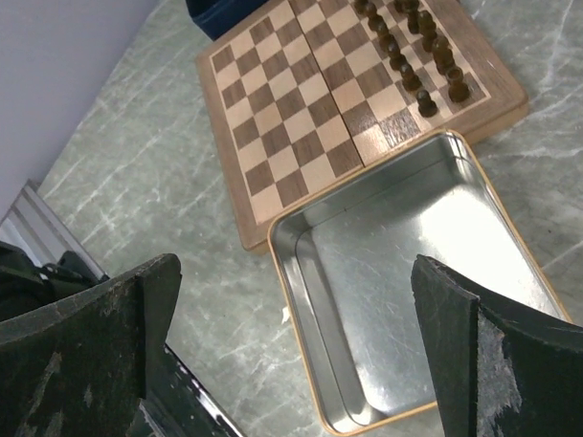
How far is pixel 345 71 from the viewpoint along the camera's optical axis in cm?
41.6

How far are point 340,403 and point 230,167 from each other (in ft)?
0.86

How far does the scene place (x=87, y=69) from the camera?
26.49 inches

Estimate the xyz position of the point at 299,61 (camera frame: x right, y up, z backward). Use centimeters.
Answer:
(0.9, 17.1, -44.9)

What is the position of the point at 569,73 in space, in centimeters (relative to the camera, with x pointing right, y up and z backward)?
(23.3, 12.2, -33.3)

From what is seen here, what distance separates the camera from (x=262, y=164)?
0.43 meters

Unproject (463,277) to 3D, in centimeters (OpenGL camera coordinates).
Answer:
(4.7, -1.6, -11.2)

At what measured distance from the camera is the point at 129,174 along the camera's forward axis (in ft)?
1.90

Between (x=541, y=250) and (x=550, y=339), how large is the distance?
0.927 feet

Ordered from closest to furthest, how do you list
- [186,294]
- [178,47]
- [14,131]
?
[186,294]
[178,47]
[14,131]

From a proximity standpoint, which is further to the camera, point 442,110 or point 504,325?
point 442,110

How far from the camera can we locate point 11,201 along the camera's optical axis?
2.288ft

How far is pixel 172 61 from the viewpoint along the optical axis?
1.989 feet

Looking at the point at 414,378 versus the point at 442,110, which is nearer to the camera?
the point at 414,378

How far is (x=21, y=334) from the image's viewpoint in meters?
0.08

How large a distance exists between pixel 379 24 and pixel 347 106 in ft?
0.27

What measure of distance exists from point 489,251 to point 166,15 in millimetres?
590

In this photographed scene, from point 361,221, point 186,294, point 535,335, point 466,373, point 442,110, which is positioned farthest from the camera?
point 186,294

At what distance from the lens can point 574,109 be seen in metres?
0.32

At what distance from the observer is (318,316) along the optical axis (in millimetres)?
371

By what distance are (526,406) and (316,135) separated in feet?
1.19
